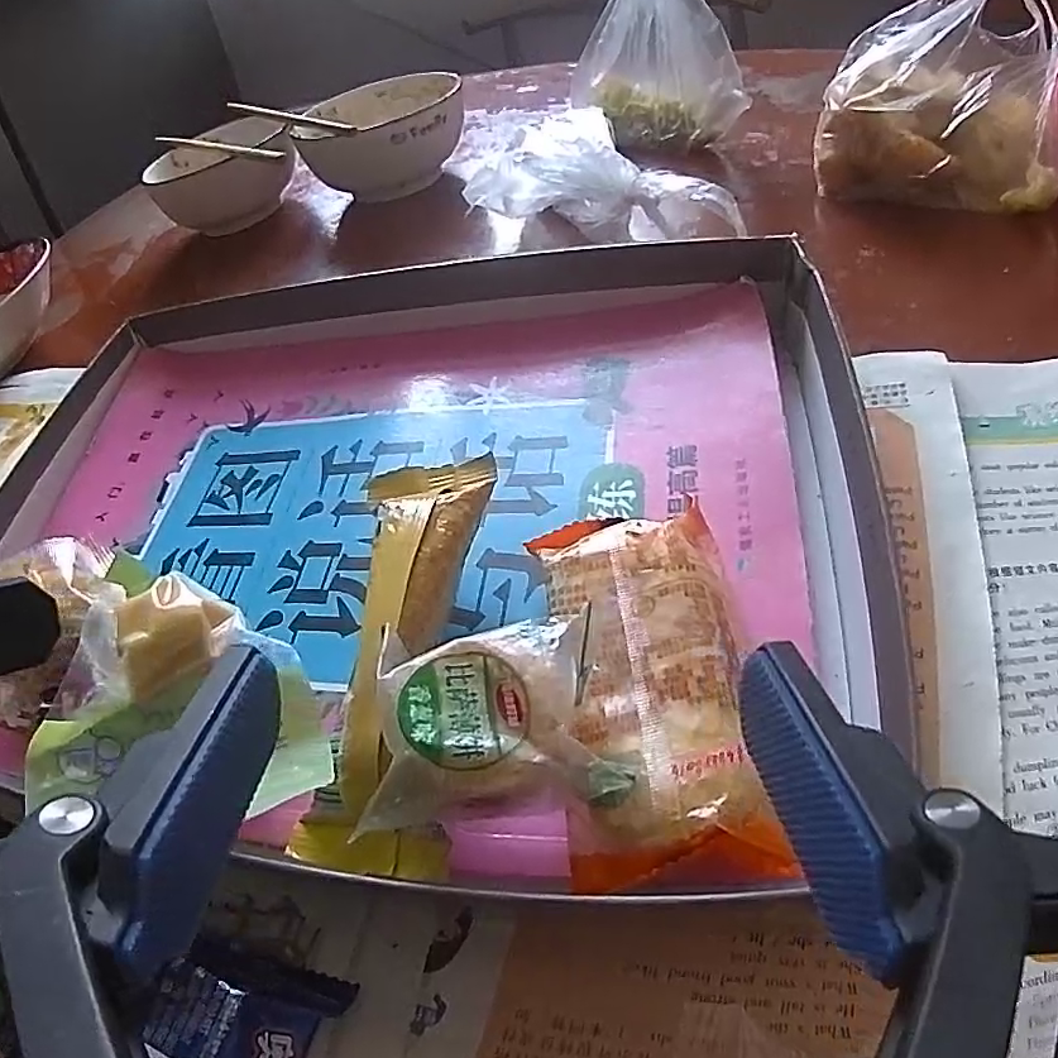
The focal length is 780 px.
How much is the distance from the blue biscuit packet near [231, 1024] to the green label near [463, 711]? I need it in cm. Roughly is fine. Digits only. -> 9
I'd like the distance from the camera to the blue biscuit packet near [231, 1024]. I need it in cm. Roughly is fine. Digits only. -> 12
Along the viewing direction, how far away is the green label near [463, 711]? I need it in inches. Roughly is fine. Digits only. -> 6
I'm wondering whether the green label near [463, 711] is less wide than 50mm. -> yes
